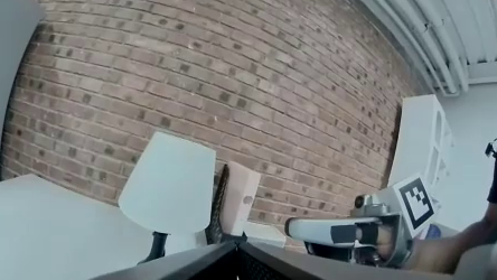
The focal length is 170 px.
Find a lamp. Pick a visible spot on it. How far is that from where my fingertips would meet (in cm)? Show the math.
Where the fingertips would meet: pixel (245, 237), depth ≈ 11.0 cm
Lamp: pixel (167, 194), depth ≈ 29.3 cm
Forward = object depth - fingertip depth = 29.3 - 11.0 = 18.3 cm
Right of the fingertips ≈ -12.8 cm
Down from the fingertips ≈ 1.0 cm
Distance = √(forward² + right² + down²) = √(18.3² + (-12.8)² + 1.0²) = 22.4 cm
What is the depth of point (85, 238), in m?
0.383
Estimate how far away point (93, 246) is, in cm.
36.8
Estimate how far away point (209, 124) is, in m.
0.680
